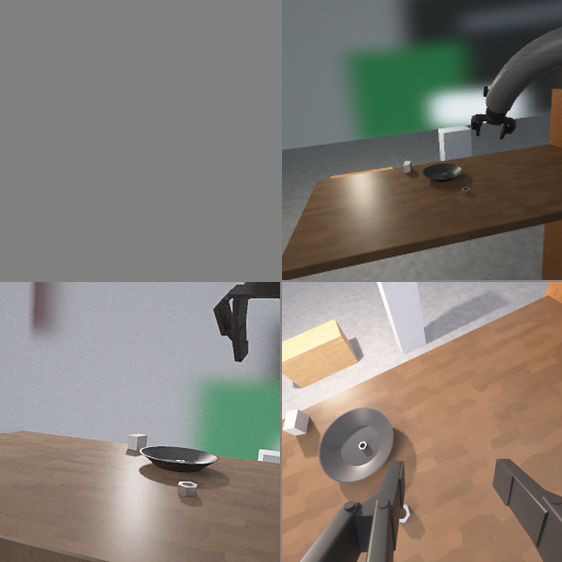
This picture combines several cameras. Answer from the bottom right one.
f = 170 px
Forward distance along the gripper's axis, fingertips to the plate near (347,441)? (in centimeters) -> It's 23.1 centimeters.
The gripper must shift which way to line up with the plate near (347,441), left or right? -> Left, no doubt.
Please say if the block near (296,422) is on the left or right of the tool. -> Left, I think.
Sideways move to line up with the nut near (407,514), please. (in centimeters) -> It's 4.0 centimeters to the left.
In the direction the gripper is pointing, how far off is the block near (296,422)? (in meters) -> Estimated 0.253 meters.
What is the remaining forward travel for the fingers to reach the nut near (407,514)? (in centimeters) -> The nut near (407,514): 11.1 centimeters.
